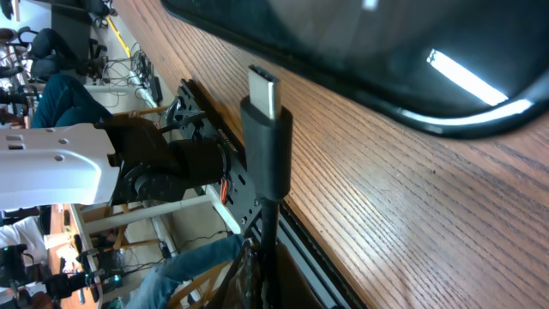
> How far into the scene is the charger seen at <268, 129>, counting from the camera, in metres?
0.071m
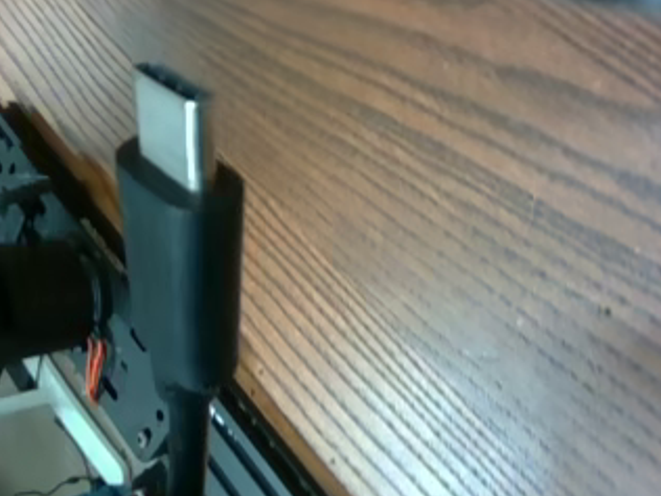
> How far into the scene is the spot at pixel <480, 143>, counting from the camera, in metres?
0.268m
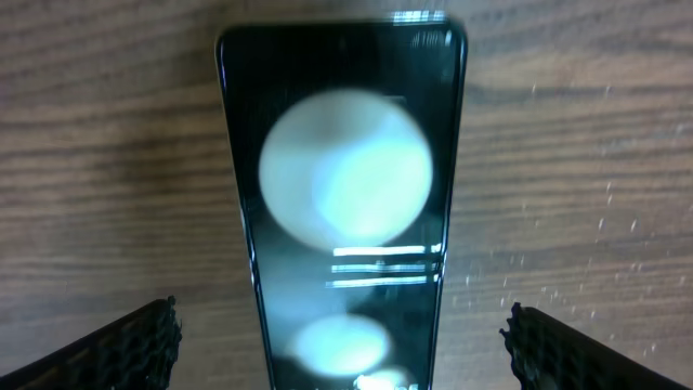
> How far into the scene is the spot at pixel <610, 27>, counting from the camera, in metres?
0.107m
